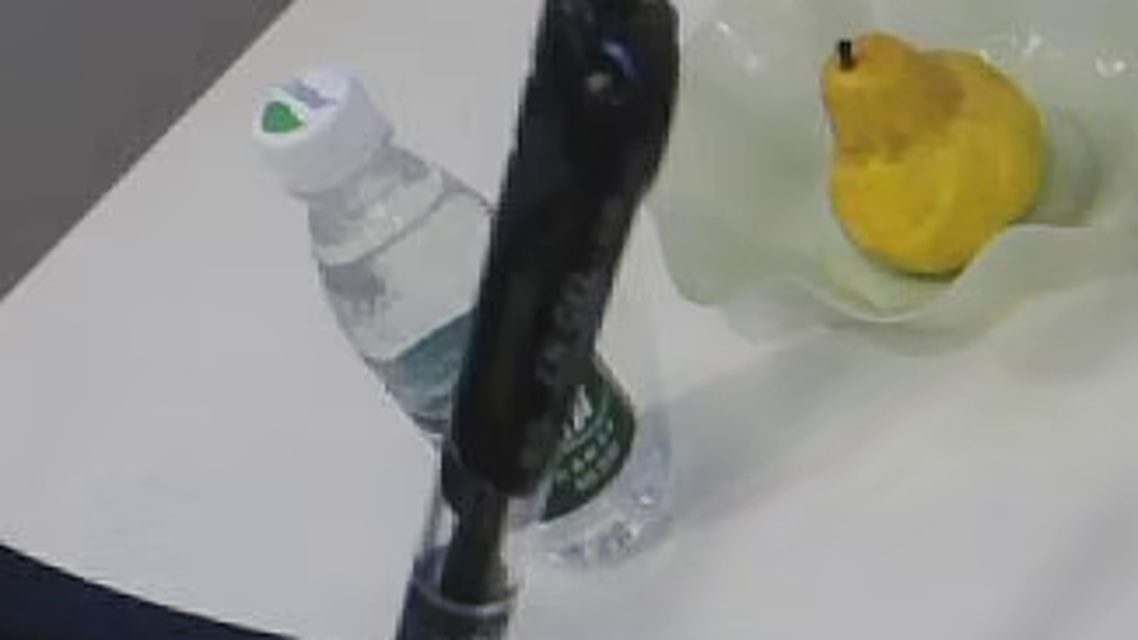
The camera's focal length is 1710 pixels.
How broad is the yellow pear, in metres? A rough figure will do. Answer in JSON. -> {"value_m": 0.07}
